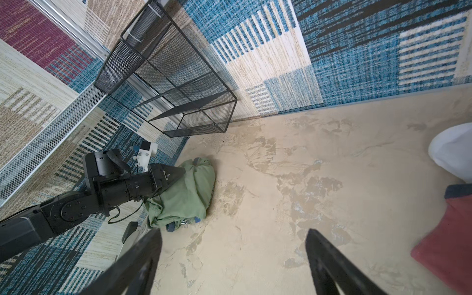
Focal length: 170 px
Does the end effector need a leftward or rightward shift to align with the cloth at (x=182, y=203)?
Going by the photo, left.
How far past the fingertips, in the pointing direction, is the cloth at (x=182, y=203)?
28.6cm more.
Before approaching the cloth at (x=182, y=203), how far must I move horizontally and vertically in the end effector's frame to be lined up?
Go 13.7cm left and 25.6cm down.
